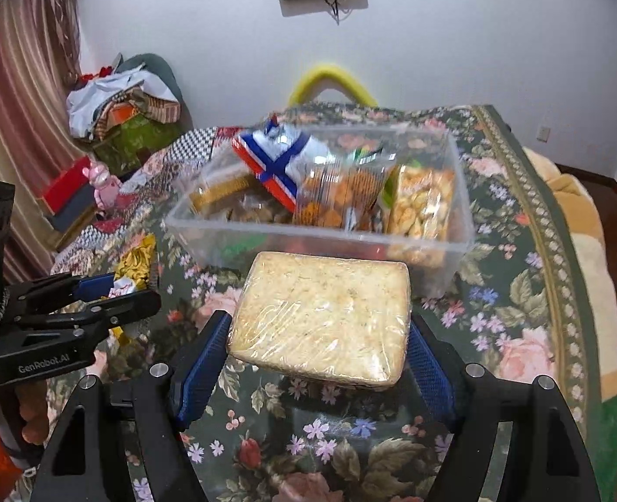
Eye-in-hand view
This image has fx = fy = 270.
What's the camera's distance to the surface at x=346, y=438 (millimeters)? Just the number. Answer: 140
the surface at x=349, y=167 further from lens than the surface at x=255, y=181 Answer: No.
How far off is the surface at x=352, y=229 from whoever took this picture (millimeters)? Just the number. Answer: 187
